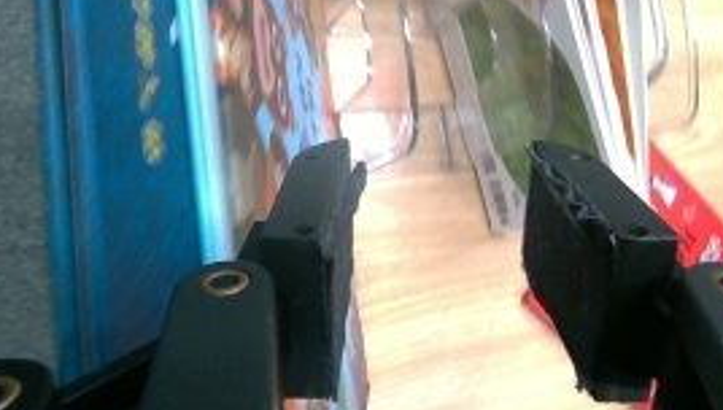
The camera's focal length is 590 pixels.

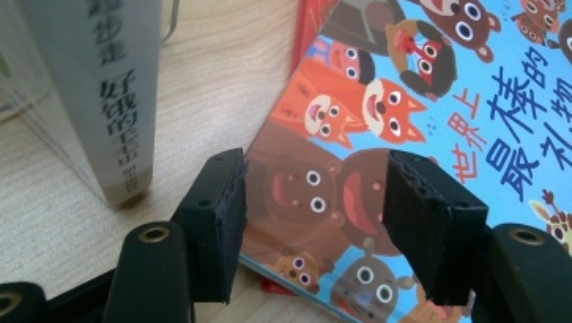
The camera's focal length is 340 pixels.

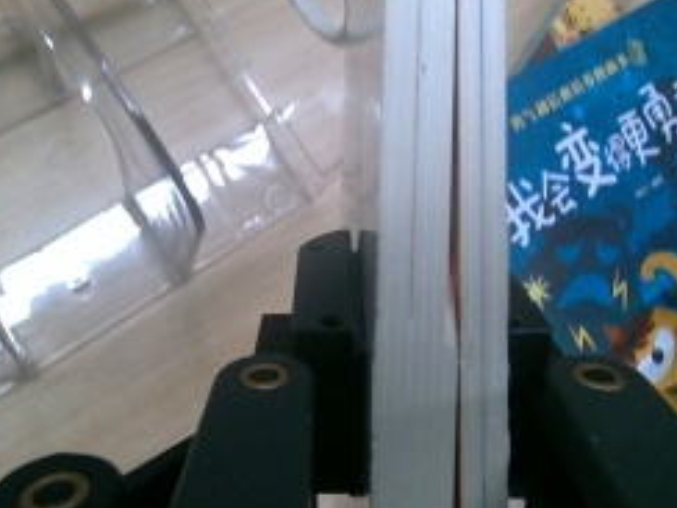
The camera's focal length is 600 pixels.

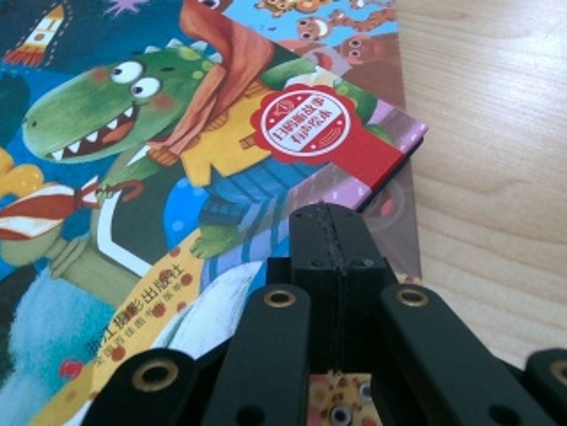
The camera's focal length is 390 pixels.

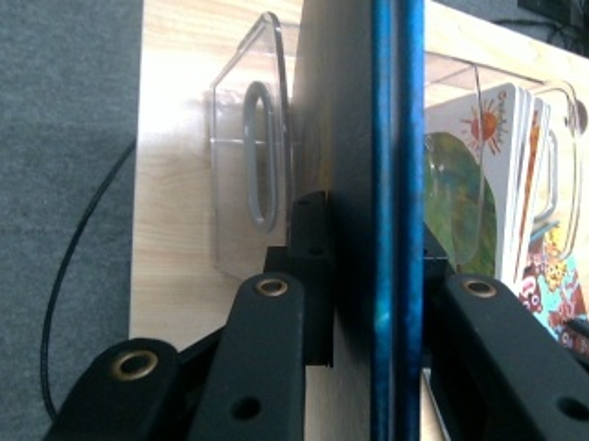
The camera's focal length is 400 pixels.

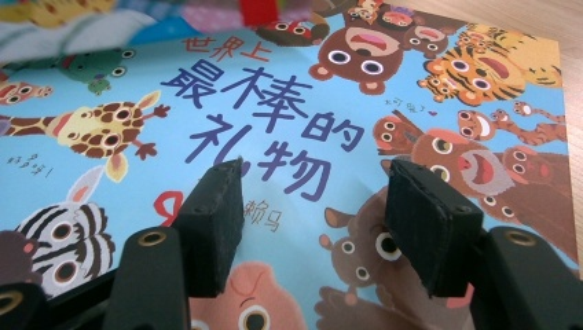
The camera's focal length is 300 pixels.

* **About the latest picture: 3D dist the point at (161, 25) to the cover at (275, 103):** 77 millimetres
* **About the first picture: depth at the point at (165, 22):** 119 millimetres
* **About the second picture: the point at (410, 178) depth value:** 87 millimetres
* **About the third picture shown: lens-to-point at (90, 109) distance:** 284 millimetres
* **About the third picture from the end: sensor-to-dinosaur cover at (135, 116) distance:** 124 millimetres
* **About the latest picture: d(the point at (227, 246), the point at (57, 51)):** 150 millimetres
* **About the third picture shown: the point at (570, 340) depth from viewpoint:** 309 millimetres
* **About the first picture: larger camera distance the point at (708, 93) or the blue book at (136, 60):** the point at (708, 93)
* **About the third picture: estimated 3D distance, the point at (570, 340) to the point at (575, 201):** 74 millimetres
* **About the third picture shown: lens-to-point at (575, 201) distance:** 323 millimetres
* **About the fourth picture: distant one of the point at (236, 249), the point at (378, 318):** the point at (236, 249)
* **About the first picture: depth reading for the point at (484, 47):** 360 millimetres
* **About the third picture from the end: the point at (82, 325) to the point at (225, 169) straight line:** 51 millimetres
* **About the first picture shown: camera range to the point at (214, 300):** 69 millimetres
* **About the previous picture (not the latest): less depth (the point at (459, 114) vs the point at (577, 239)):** the point at (459, 114)
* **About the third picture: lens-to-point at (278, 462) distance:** 60 millimetres
